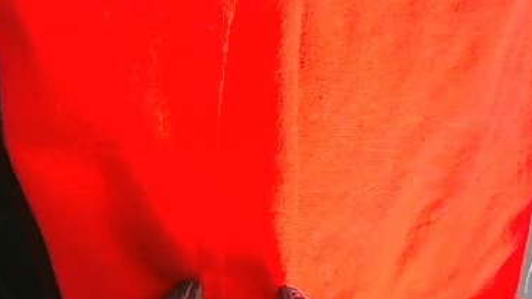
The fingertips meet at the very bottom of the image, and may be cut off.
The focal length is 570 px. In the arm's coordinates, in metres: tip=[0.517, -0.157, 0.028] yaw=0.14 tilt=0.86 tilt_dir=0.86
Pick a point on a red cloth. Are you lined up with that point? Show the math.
Red cloth: at (276, 78)
Going straight down, the gripper lands at: (231, 296)
Gap right in the image ≈ 0.012 m
Gap up in the image ≈ 0.056 m
Image right, in the arm's axes = (cos(yaw), sin(yaw)) = (cos(0.14), sin(0.14)) = (0.990, 0.140)
Image up, in the arm's axes = (-sin(yaw), cos(yaw)) = (-0.140, 0.990)
Move = gap right × image right + gap up × image up = 0.012 × (0.990, 0.140) + 0.056 × (-0.140, 0.990) = (0.004, 0.057) m
Target = tip + move = (0.517, -0.157) + (0.004, 0.057) = (0.521, -0.100) m
Distance to move = √(0.004² + 0.057²) = 0.057 m
Lined up (within 0.02 m)? 0.057 ≥ 0.02, so no
